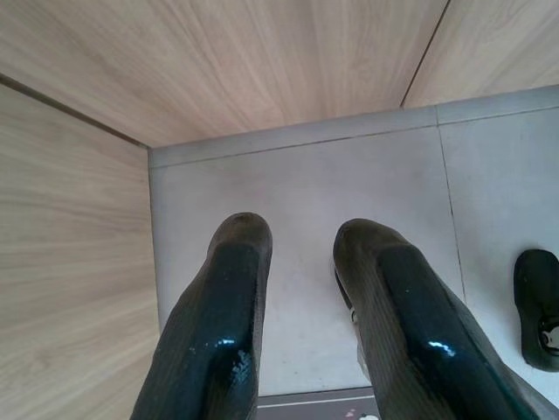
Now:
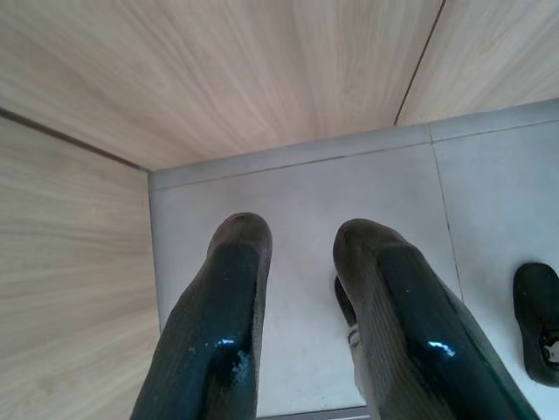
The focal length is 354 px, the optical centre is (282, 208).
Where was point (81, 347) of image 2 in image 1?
[79, 323]
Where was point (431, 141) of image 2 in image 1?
[437, 124]
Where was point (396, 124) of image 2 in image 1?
[402, 106]
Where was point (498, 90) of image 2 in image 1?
[509, 72]
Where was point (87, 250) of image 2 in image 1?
[86, 225]
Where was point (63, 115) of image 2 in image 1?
[62, 83]
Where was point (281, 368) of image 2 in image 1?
[279, 349]
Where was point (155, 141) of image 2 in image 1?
[156, 115]
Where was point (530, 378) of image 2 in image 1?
[527, 363]
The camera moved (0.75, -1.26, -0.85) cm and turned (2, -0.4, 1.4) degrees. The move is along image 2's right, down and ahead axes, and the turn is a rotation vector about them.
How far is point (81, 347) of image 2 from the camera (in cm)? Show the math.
Match in image 1: (79, 323)
Lens distortion: small
Without the rotation = (79, 323) rotated by (-2, 0.4, -1.4) degrees = (83, 341)
Parallax in y = 341 - 347 = -6 px, too small to triangulate
Depth ≈ 48.2 cm
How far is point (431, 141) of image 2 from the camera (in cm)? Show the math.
Match in image 1: (437, 124)
Lens distortion: small
Without the rotation = (437, 124) rotated by (-2, 0.4, -1.4) degrees = (437, 133)
Parallax in y = 133 - 141 = -8 px, too small to triangulate
Depth ≈ 65.4 cm
